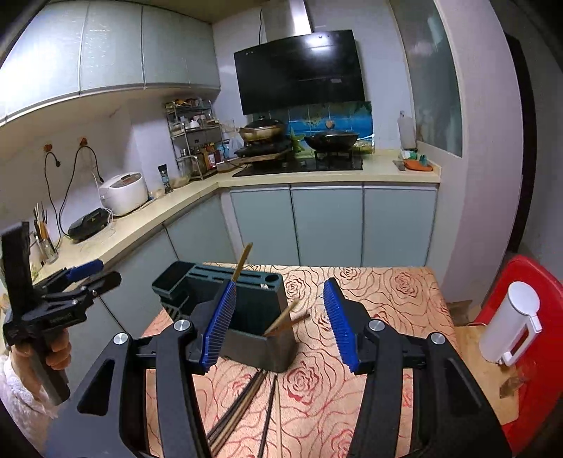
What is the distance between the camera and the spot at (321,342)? Around 0.35 m.
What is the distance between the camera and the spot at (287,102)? Around 1.26 m.
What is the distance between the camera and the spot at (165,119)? Around 1.20 m.
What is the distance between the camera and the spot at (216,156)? Around 1.49 m.
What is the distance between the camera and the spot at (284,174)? Around 1.08 m.
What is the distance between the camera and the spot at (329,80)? Around 1.10 m.
